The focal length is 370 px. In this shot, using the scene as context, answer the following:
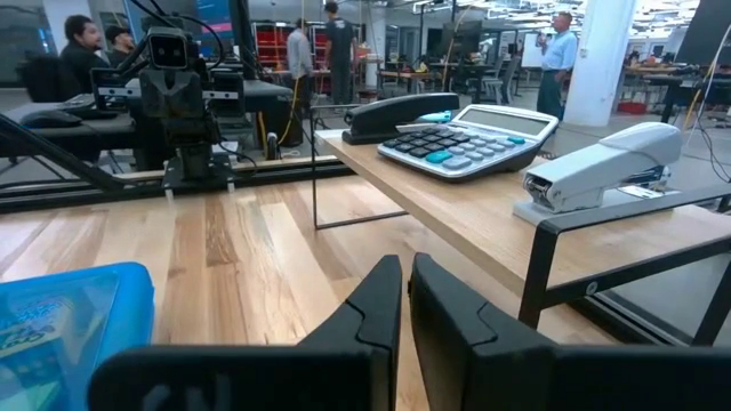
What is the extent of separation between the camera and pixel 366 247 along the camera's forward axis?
0.508 metres

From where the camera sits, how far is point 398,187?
0.298 meters

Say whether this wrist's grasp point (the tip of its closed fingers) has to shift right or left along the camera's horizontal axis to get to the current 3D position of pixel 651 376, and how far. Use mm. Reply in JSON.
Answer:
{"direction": "right", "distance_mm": 16}

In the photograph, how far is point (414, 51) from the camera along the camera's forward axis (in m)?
3.751

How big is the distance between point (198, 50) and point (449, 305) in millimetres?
576

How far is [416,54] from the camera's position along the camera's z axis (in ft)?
12.336

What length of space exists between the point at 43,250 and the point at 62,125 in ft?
2.488

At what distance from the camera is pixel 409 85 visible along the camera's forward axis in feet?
12.377

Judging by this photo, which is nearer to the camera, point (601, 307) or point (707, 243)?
point (707, 243)

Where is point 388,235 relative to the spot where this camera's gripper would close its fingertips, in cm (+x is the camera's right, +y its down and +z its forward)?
(1.8, 2.2, 43.0)

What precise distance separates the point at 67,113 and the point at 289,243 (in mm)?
978

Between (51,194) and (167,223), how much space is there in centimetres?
24.0

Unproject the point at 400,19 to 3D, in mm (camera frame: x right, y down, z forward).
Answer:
(306, -1854, 3659)

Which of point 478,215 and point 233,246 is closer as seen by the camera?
point 478,215

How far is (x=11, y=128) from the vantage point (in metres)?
0.567

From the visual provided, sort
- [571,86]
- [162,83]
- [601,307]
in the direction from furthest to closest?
[571,86]
[162,83]
[601,307]

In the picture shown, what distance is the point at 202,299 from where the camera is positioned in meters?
0.391

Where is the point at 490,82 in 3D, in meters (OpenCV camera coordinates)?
(1.214, -1.252, 3.716)

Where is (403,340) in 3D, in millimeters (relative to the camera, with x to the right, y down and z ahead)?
(32, 123, 344)

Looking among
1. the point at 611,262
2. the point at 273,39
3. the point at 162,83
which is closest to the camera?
the point at 611,262

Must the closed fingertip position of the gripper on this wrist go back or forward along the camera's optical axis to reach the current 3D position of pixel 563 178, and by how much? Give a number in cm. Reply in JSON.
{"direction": "forward", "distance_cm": 11.3}

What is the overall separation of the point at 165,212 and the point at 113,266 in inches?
10.27

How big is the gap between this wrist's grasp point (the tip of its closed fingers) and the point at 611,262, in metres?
0.144

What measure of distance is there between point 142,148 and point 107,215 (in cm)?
57.7

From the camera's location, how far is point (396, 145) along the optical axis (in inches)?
14.63

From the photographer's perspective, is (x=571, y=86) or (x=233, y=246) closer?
(x=233, y=246)

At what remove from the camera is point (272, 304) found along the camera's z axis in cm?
38.8
